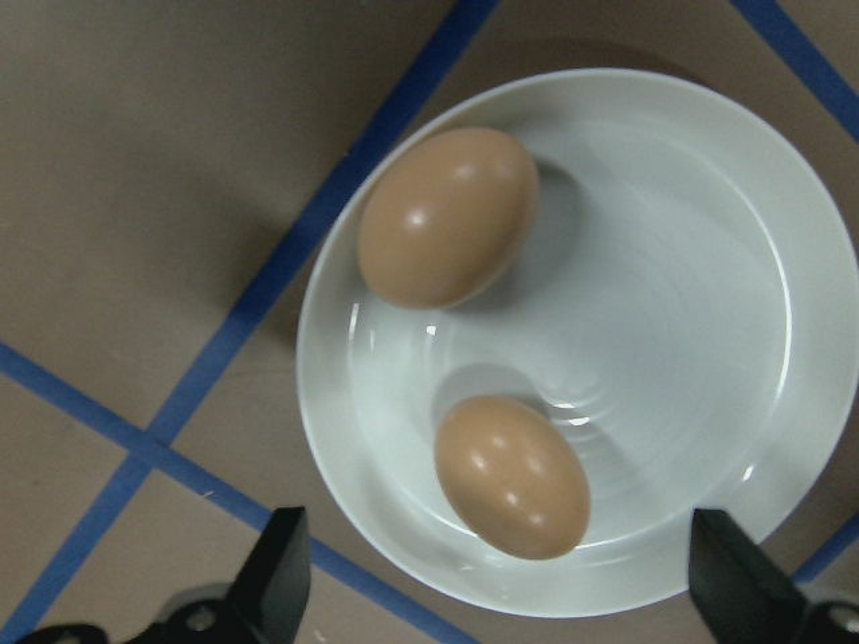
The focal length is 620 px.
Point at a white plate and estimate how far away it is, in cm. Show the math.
Pixel: (697, 267)
Edge pixels: (577, 70), (577, 616)
Apparent size = 616 - 70 = 546 px
True size ~ 19.0 cm
Distance = focal length * true size / apparent size = 620 * 19.0 / 546 = 21.6 cm
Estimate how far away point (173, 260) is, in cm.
19.9
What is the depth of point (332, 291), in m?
0.20
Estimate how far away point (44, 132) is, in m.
0.18
